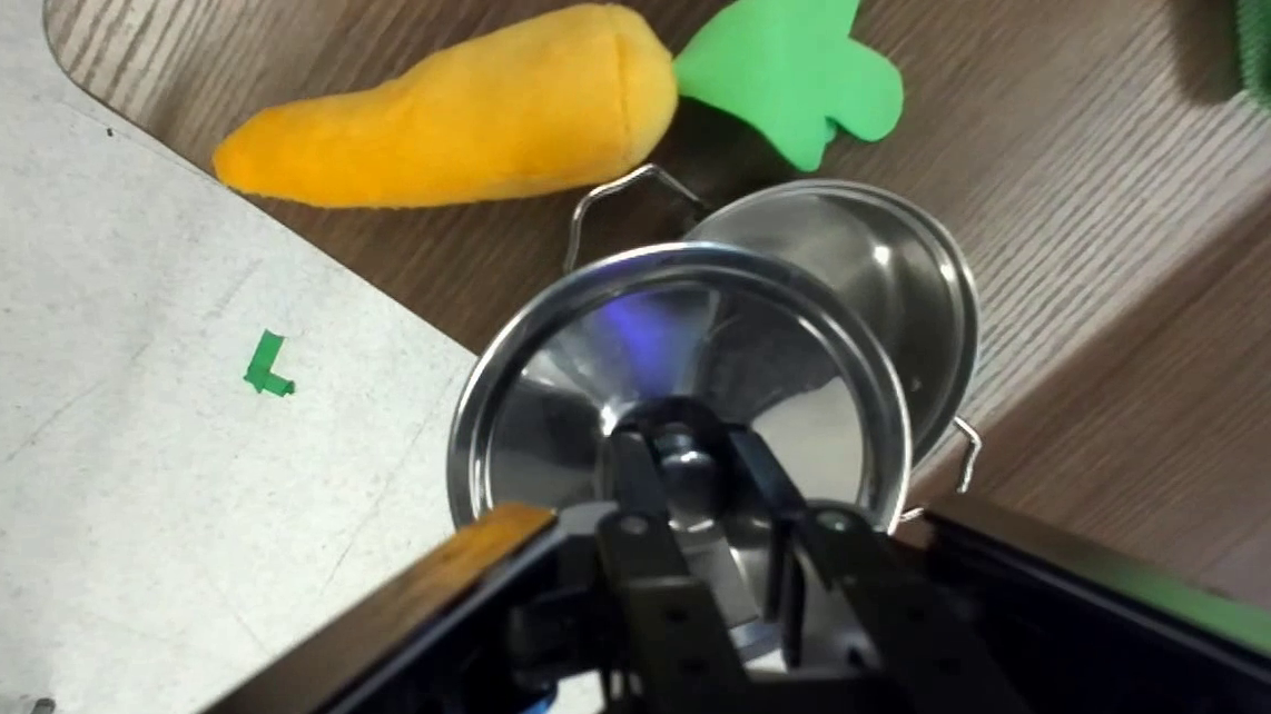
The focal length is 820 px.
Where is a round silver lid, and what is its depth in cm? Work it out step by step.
Pixel: (689, 318)
Opposite edges: (468, 382), (899, 386)
Span in the image = sqrt((899 - 468)^2 + (386 - 382)^2) = 431 px
Physical span ≈ 8.9 cm
Distance = focal length * physical span / span in the image = 820 * 8.9 / 431 = 16.9 cm
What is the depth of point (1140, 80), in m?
0.219
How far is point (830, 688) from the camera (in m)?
0.095
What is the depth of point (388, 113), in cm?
18.1
